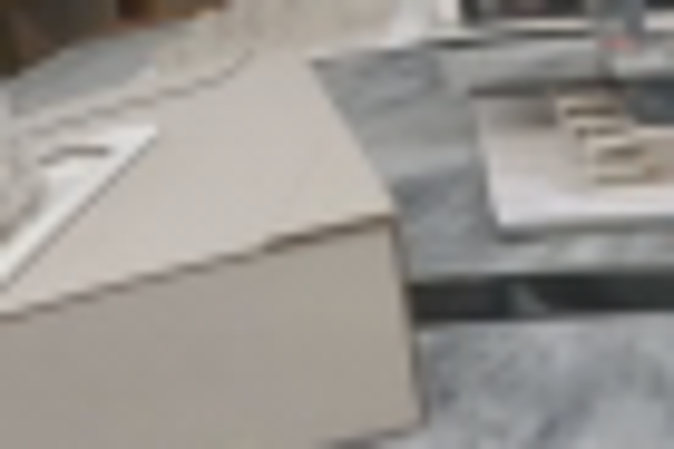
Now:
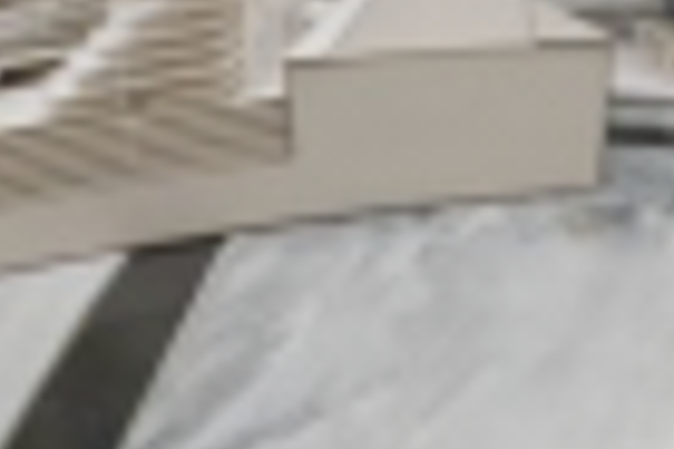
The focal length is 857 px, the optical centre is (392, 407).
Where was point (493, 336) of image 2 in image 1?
out of view
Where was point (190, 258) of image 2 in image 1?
out of view
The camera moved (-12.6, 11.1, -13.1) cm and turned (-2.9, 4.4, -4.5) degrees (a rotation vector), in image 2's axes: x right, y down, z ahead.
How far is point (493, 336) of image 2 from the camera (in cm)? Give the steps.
Match in image 1: out of view, so can't triangulate
Depth ≈ 34.4 cm
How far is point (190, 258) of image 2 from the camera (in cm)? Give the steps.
Match in image 1: out of view, so can't triangulate
Depth ≈ 40.8 cm
